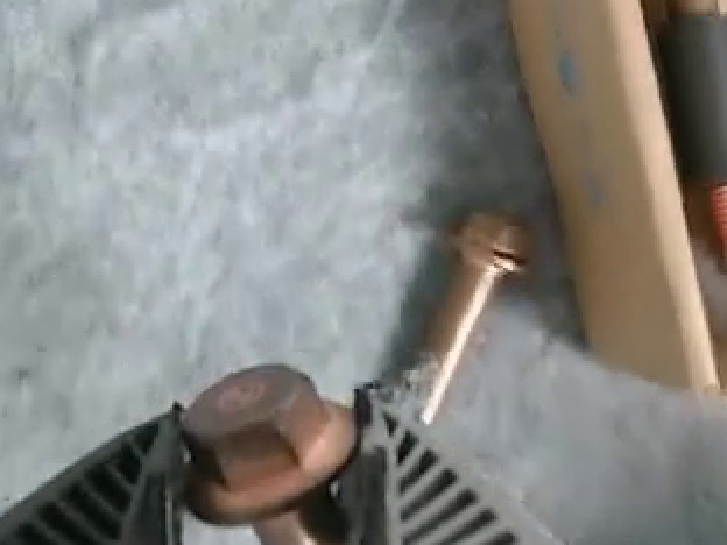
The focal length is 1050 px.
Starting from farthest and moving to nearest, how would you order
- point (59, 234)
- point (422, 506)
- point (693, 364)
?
point (59, 234)
point (693, 364)
point (422, 506)

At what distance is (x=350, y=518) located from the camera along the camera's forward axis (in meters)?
0.117

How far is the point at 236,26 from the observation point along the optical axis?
227mm

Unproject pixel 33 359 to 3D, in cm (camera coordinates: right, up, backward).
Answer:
(-7.1, -1.9, -22.1)

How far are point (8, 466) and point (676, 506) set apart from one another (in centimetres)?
14.6

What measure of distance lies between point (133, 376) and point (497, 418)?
0.080m

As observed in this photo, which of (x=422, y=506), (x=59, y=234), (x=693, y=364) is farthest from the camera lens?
(x=59, y=234)

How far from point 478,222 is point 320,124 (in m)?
0.040

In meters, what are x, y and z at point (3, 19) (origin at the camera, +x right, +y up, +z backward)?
(-0.077, 0.054, -0.221)

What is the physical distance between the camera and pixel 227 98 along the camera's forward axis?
0.227 m

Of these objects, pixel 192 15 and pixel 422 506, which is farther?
pixel 192 15

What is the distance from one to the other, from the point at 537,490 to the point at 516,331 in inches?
1.38

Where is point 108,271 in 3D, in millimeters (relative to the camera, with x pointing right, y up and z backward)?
(-55, 0, -223)

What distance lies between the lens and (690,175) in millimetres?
224

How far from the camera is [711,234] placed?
0.232 meters

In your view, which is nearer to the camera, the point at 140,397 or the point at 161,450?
the point at 161,450

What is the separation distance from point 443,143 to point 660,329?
6.6 centimetres

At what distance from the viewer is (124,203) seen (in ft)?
0.734

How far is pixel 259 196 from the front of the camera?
0.227 metres

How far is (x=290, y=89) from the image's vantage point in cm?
22.8

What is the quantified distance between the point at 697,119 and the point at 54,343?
14.2 centimetres

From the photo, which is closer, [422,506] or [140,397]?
[422,506]

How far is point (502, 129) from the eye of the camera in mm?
234
